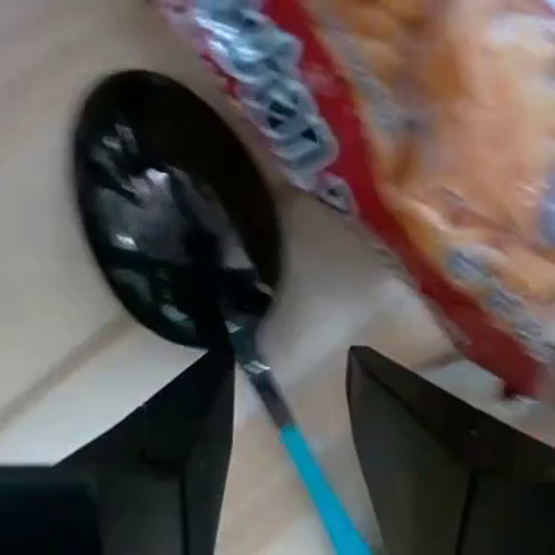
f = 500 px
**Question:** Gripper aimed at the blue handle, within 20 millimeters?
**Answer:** No

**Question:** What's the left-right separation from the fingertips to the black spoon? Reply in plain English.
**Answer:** My estimate is 26 millimeters to the left.

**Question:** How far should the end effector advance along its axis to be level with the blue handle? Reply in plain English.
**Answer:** About 12 millimeters.

